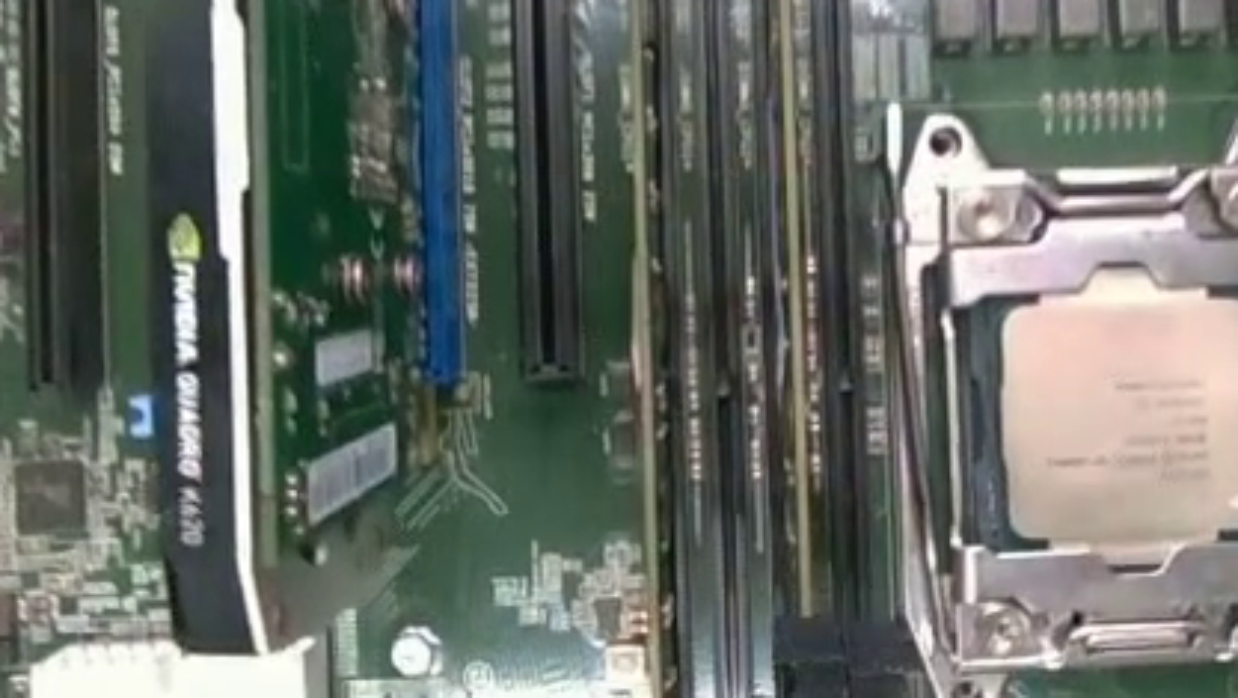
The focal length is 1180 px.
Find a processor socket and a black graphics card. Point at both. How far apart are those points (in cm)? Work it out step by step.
Processor socket: pixel (1129, 417), depth ≈ 19.5 cm
Black graphics card: pixel (194, 328), depth ≈ 13.1 cm
Gap across the image ≈ 12.6 cm
Depth gap = 19.5 − 13.1 = 6.4 cm
Total distance = √(gap across the image² + depth gap²) = √(12.6² + 6.4²) = 14.1 cm
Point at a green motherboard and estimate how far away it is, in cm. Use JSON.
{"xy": [568, 684], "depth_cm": 19.9}
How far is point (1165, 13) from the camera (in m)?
0.203
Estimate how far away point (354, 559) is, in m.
0.160
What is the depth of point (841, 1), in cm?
20.1
